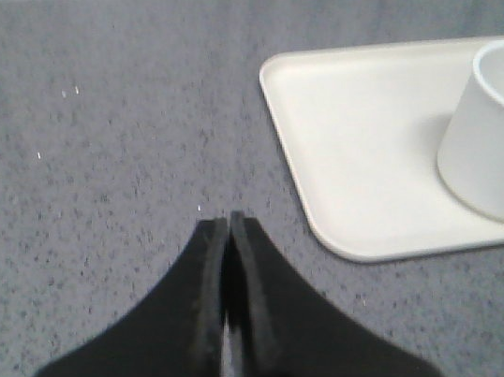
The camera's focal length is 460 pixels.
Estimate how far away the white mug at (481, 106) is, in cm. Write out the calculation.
True span ~ 11.2 cm
Edge pixels: (481, 48), (481, 213)
Span in the image = 213 - 48 = 165 px
Depth = focal length * true span / span in the image = 460 * 11.2 / 165 = 31.2 cm
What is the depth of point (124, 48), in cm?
46.0
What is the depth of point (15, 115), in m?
0.384
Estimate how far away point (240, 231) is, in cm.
10.3
